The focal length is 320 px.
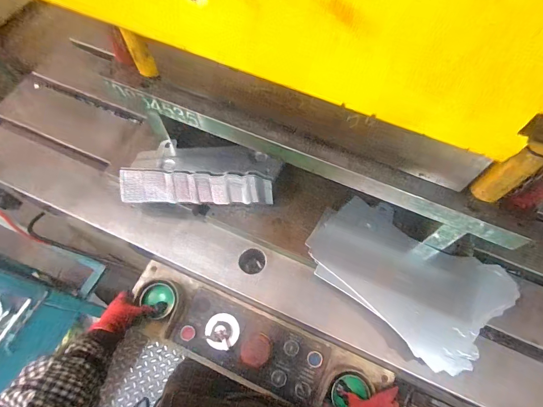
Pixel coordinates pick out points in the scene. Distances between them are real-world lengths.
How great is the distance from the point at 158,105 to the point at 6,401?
0.471 m

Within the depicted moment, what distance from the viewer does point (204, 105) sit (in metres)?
0.560

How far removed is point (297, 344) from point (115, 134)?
2.045 feet

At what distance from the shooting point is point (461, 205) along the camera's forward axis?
482 mm

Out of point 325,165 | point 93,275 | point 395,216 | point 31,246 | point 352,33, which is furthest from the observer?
point 31,246

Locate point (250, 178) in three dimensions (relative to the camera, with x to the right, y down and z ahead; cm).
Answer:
(-3.5, -4.2, 55.6)

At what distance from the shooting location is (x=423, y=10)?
139mm

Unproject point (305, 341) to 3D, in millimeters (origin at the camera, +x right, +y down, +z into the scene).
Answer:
(67, 274, 622)

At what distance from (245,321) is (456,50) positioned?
603 millimetres

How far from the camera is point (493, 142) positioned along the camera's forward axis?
175 millimetres

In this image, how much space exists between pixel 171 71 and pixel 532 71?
531 millimetres

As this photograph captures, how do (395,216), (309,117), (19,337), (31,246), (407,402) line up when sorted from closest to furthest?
(309,117)
(395,216)
(407,402)
(19,337)
(31,246)

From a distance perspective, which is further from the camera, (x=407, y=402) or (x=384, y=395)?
(x=407, y=402)

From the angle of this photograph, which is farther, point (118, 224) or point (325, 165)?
point (118, 224)

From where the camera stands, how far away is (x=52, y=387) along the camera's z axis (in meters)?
0.379

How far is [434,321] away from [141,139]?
0.692 m

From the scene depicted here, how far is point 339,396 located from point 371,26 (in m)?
0.597

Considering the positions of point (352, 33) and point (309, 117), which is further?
point (309, 117)

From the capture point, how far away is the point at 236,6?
0.178 meters

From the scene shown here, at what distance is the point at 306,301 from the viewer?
2.007 ft

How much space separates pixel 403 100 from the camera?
0.592 ft

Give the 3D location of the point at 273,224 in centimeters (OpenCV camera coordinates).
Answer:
(0.5, 4.4, 64.8)

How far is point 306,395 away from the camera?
0.588 metres
